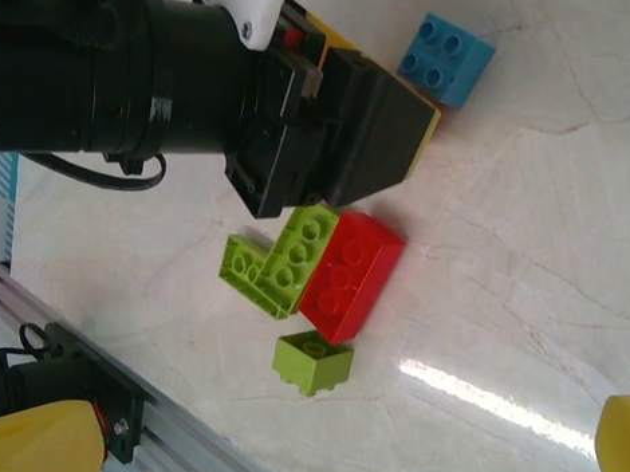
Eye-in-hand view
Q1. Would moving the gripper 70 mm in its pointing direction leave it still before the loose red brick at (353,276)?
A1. Yes.

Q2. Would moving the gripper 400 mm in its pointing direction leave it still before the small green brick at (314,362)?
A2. No.

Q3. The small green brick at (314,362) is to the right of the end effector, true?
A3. No.

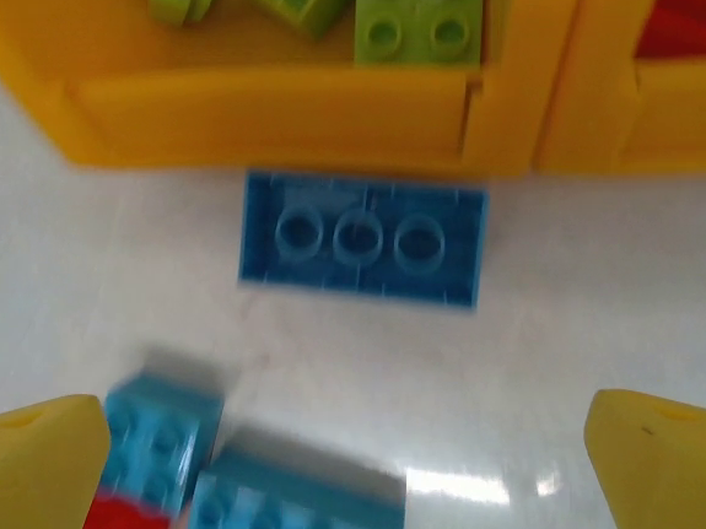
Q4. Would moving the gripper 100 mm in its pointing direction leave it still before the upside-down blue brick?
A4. No.

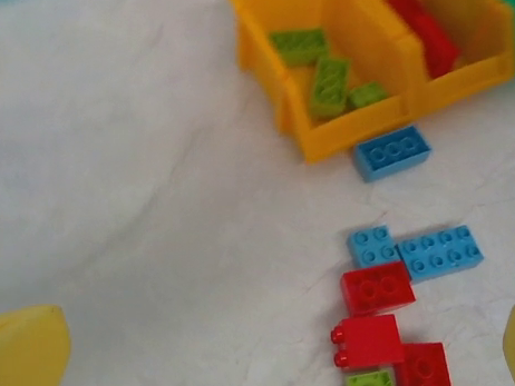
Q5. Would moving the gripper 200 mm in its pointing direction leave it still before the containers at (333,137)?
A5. Yes.

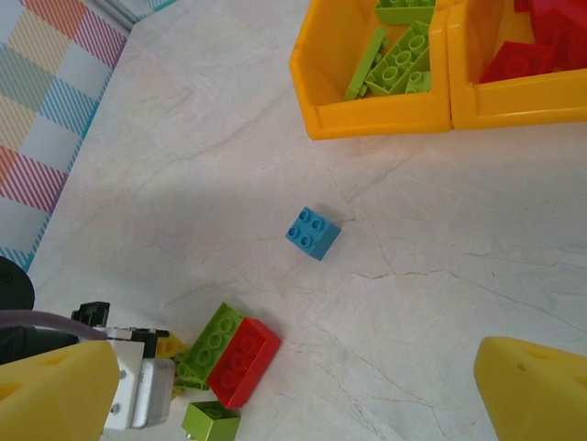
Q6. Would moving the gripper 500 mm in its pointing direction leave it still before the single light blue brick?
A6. No.

